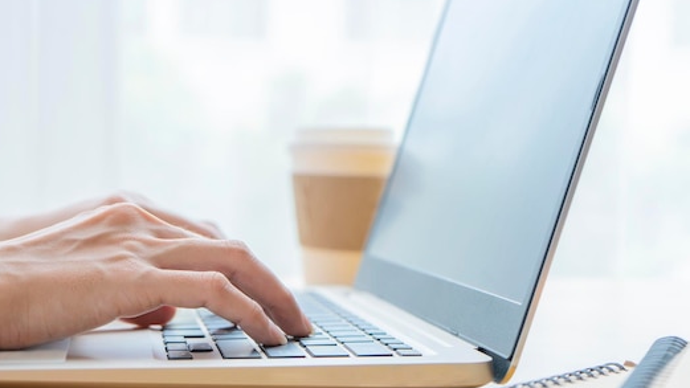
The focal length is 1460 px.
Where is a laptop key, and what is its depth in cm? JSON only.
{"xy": [368, 348], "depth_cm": 60.4}
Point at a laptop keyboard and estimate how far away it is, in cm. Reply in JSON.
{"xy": [319, 343], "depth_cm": 62.1}
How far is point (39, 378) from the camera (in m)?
0.561
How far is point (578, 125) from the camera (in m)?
0.595
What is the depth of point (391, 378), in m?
0.579
